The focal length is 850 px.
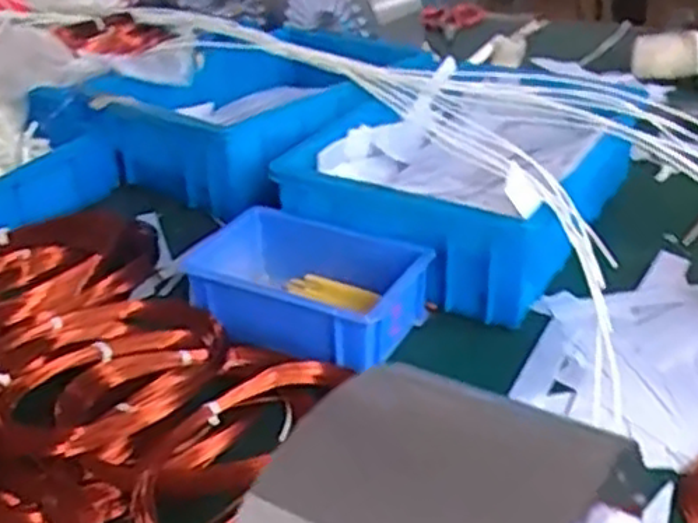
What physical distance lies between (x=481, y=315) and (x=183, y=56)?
412 millimetres

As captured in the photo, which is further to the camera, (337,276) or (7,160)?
(7,160)

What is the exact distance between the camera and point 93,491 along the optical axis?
1.427ft

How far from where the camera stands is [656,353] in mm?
532

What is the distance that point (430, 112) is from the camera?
75.9 centimetres

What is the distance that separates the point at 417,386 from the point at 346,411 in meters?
0.02

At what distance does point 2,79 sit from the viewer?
28.18 inches

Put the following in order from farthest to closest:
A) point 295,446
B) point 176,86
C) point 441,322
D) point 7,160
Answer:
point 176,86 → point 7,160 → point 441,322 → point 295,446

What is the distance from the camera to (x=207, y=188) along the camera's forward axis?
67.6 centimetres

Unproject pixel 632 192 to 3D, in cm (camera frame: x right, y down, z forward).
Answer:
(25.3, -6.2, 76.1)

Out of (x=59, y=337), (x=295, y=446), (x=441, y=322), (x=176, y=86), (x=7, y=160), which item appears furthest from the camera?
(x=176, y=86)

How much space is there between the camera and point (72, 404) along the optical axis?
1.536 feet

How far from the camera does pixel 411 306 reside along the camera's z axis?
548 millimetres

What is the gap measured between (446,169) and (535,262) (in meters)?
0.17

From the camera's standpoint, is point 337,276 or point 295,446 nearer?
point 295,446

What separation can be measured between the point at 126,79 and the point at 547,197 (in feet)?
1.39

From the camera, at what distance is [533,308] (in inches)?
22.96

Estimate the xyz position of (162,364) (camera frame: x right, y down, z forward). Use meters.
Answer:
(-0.114, 0.063, 0.515)

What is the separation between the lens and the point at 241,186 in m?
0.68

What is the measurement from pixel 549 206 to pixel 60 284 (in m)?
0.33

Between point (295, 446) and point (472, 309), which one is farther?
point (472, 309)

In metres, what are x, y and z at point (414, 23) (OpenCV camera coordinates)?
(0.070, -0.254, 0.903)

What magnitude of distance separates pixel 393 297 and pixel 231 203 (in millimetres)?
211
